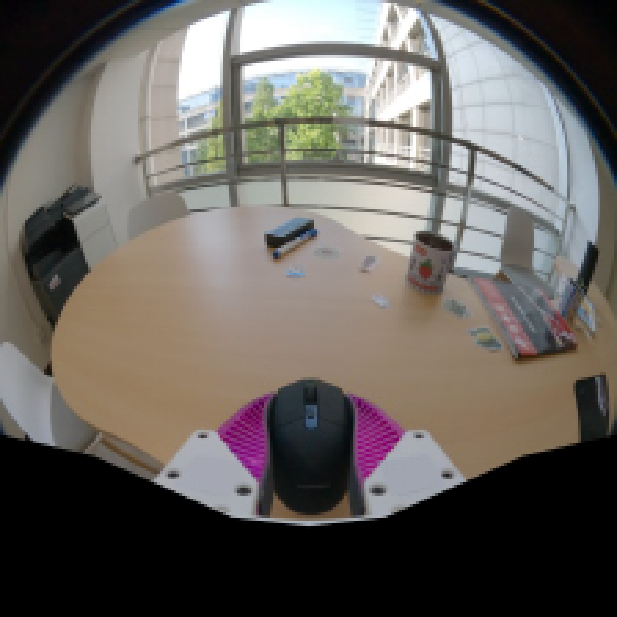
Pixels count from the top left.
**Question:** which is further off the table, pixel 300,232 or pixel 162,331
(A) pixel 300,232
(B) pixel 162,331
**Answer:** A

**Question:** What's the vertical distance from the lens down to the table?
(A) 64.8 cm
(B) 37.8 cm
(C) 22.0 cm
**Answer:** C

